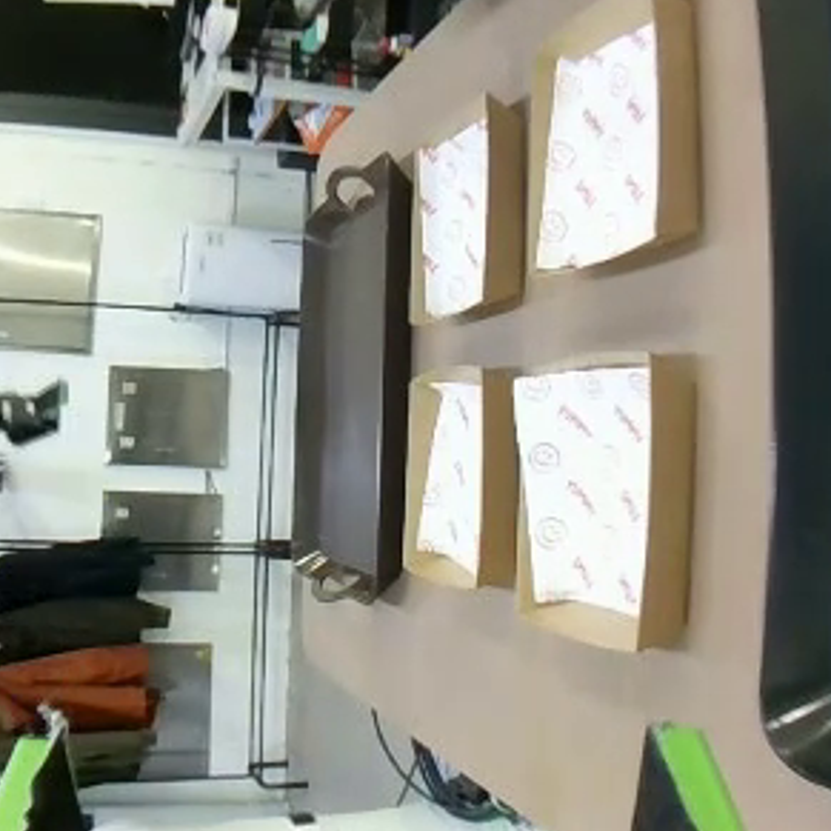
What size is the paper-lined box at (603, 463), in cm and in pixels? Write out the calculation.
True size ~ 15.1 cm
Endpoints: (603, 355), (603, 646)
Size in pixels = 646 - 355 = 291 px
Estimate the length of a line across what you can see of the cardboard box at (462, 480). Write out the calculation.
True size ~ 15.0 cm
Endpoints: (458, 587), (467, 370)
Size in pixels = sqrt((467 - 458)**2 + (587 - 370)**2) = 217 px
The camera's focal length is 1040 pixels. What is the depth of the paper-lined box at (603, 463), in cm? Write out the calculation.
Depth = focal length * true size / size in pixels = 1040 * 15.1 / 291 = 54.0 cm
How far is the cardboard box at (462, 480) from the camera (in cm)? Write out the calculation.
Depth = focal length * true size / size in pixels = 1040 * 15.0 / 217 = 71.9 cm
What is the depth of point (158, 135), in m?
4.29
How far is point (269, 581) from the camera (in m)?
4.34
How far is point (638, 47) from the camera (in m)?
0.50
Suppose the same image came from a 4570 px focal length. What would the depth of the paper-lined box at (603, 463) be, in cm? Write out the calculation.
Depth = focal length * true size / size in pixels = 4570 * 15.1 / 291 = 237.1 cm
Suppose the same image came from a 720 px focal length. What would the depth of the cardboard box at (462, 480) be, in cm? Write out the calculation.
Depth = focal length * true size / size in pixels = 720 * 15.0 / 217 = 49.8 cm
